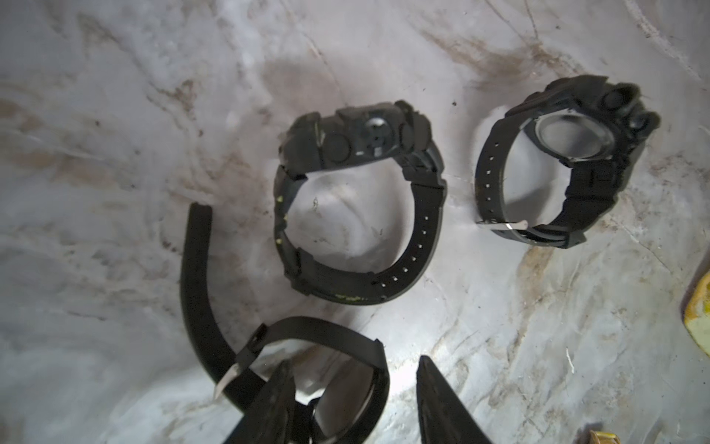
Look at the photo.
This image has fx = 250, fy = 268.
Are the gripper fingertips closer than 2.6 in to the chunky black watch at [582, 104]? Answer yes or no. No
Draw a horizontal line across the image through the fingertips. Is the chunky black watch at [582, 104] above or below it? Above
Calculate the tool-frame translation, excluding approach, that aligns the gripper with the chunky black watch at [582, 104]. Right 4.3 in; up 3.3 in
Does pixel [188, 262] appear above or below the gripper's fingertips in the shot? Above
